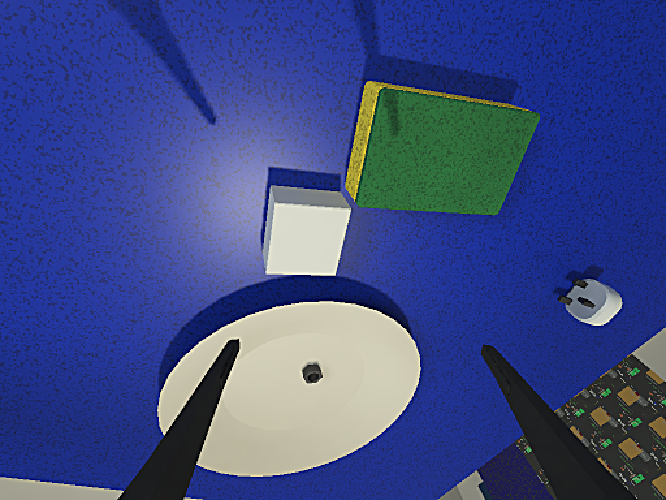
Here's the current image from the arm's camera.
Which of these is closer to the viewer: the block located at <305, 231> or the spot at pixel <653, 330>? The block located at <305, 231> is the nearer one.
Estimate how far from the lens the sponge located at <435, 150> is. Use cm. The camera is 22.3 cm from the sponge located at <435, 150>.
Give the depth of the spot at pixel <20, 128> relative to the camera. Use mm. It's roughly 193 mm from the lens.
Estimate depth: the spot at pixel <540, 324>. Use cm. Maybe 40.1 cm.
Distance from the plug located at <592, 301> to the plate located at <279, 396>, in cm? Roughly 32.0 cm in a straight line.
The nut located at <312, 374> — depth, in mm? 346 mm from the camera.
